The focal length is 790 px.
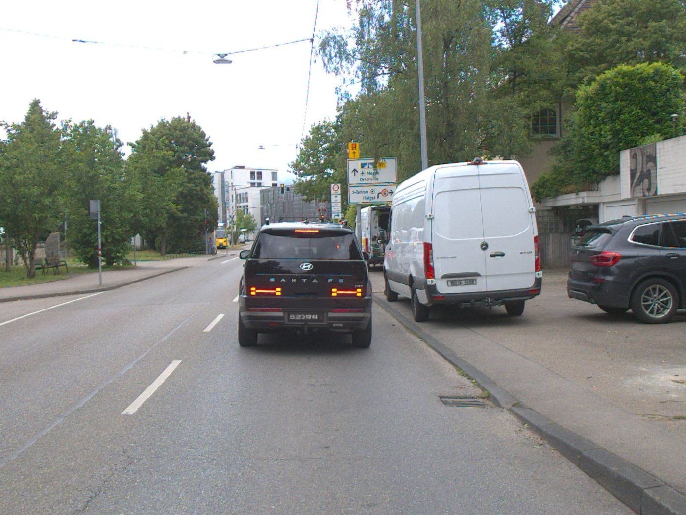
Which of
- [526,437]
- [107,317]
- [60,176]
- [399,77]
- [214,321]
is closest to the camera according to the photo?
[526,437]

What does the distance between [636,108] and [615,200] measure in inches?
128

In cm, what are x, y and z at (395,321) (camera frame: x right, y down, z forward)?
(98, 114, 1484)

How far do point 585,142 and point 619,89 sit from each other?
11.0 ft

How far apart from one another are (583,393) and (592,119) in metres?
18.8

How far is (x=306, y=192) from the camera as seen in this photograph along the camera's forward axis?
240 ft

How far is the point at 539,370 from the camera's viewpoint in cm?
893

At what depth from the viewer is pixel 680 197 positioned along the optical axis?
2082 centimetres

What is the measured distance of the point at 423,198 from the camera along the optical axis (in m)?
13.7

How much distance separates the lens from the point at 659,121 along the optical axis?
2301cm

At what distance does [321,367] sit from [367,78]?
2213cm

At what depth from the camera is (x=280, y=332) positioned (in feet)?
35.8

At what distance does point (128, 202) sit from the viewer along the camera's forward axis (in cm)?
4076

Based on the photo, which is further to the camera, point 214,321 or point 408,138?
point 408,138

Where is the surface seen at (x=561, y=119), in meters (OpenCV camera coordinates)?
(8.19, -4.92, 29.86)

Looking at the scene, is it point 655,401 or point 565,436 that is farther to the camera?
point 655,401

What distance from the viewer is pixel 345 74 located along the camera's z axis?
1276 inches

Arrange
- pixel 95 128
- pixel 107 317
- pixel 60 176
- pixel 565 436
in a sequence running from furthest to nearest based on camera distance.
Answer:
1. pixel 95 128
2. pixel 60 176
3. pixel 107 317
4. pixel 565 436

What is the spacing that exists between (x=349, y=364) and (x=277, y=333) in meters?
1.49

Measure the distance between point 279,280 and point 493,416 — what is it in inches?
158

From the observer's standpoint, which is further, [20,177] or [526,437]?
[20,177]

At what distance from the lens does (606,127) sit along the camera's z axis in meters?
23.6

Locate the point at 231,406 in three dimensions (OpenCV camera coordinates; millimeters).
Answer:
(-1043, 1322, 7347)
